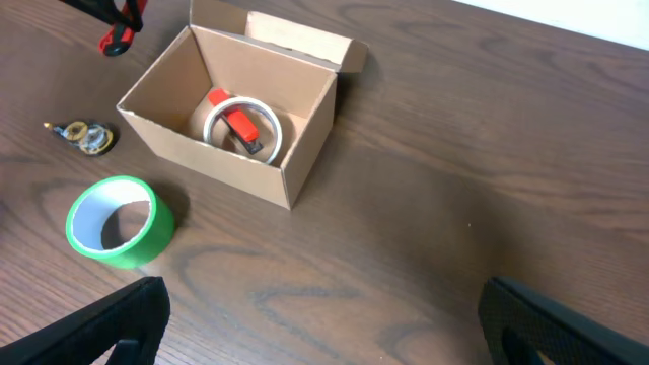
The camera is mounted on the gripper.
To move the green roll away from the middle of the image, do I slide it left or right?
Answer: left
If the centre marker had to be moved to sit on the green roll, should the marker go left or right?
Answer: left
